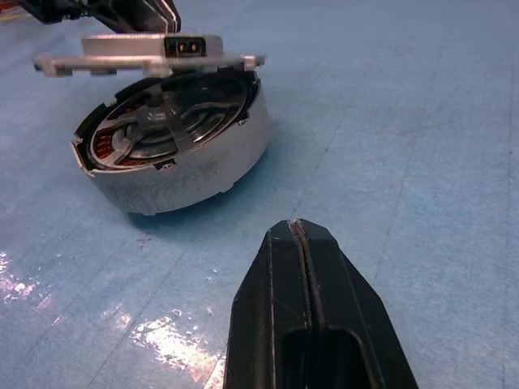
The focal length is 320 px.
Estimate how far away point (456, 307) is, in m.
0.098
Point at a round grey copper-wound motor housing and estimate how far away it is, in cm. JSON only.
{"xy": [197, 162], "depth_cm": 12.6}
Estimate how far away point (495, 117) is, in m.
0.150
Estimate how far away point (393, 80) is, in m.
0.190
